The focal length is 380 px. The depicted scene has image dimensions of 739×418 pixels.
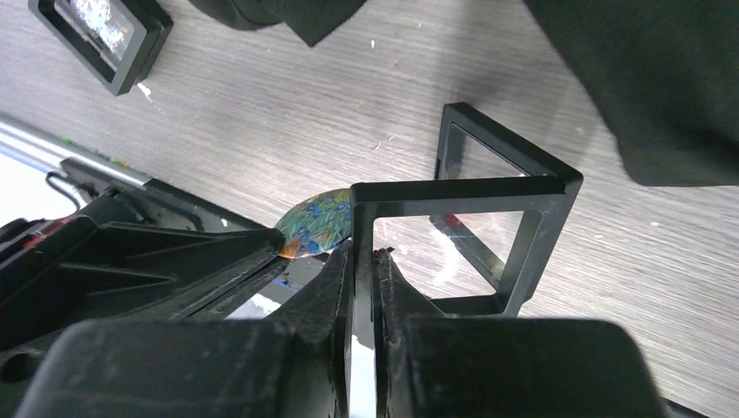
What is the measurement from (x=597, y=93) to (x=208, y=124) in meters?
0.243

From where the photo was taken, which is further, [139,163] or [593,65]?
[139,163]

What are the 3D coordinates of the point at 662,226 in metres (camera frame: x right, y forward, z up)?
(0.131, 0.168, -0.007)

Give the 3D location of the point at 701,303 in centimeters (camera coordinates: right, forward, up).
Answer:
(16.2, 18.4, -4.6)

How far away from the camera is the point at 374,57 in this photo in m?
0.179

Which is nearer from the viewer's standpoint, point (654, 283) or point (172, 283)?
point (172, 283)

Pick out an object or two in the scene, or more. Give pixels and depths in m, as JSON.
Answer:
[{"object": "brooch", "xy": [315, 225], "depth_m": 0.138}]

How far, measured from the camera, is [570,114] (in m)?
0.156

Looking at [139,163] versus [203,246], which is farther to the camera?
[139,163]

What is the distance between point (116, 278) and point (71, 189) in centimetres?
39.4

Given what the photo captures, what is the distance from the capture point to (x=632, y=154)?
5.34 inches

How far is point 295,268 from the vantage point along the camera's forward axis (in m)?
0.345

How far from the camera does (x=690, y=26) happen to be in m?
0.088

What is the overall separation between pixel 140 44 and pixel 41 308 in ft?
0.515

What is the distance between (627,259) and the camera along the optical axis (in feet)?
0.611

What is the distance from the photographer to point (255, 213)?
316 millimetres

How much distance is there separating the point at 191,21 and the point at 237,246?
0.155 m

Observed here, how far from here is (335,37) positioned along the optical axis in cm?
18.1
